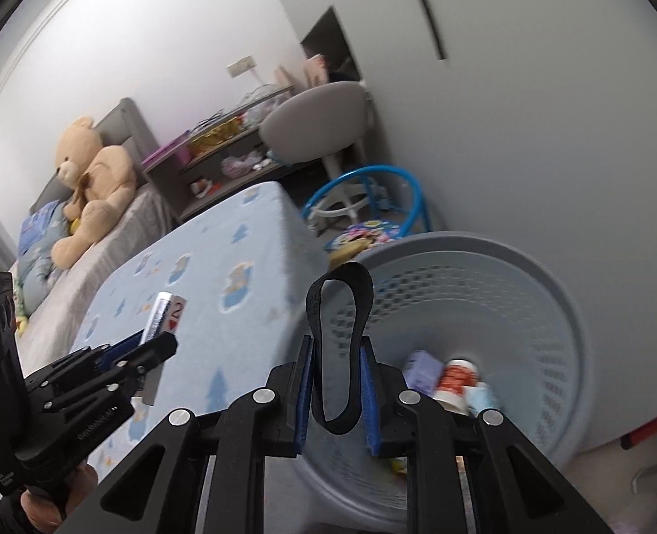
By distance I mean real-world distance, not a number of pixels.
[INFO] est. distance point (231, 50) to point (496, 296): 193.8 centimetres
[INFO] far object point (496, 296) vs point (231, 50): point (231, 50)
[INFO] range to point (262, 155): 132.1 centimetres
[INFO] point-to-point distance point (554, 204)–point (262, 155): 132.9 centimetres
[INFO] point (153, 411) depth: 25.8 centimetres
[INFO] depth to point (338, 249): 77.0 centimetres
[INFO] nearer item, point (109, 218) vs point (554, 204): point (554, 204)
